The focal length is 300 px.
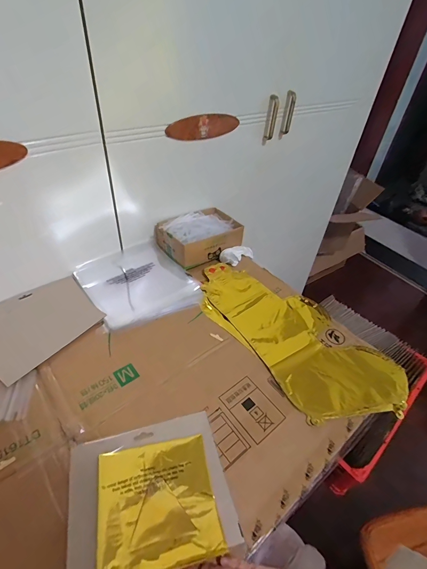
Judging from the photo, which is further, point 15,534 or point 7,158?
point 7,158

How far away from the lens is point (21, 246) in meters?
0.602

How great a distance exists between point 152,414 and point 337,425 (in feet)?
0.962

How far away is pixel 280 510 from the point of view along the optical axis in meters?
0.394

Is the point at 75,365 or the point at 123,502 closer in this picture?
the point at 123,502

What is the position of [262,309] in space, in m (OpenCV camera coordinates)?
(0.105, 0.054, 0.639)

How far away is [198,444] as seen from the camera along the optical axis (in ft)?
1.417

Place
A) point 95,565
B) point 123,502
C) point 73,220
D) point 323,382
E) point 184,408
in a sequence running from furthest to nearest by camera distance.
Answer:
point 73,220 > point 323,382 > point 184,408 > point 123,502 > point 95,565

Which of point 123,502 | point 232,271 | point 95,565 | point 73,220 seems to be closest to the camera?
point 95,565

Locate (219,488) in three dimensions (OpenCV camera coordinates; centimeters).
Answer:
(0.8, 26.9, 39.5)

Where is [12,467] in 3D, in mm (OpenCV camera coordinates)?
(-266, 242, 397)

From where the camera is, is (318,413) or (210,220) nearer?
(318,413)

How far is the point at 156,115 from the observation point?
604mm

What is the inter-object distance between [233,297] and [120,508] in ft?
1.379

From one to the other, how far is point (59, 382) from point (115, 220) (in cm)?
36.0

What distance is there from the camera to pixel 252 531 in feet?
1.220

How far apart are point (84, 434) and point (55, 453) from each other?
40mm

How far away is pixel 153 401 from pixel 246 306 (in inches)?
10.72

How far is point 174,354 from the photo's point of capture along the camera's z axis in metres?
0.547

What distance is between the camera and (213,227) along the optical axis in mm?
756

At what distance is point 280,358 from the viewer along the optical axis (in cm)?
55.2

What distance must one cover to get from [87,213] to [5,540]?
1.759 ft

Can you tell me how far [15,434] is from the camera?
42.9 centimetres
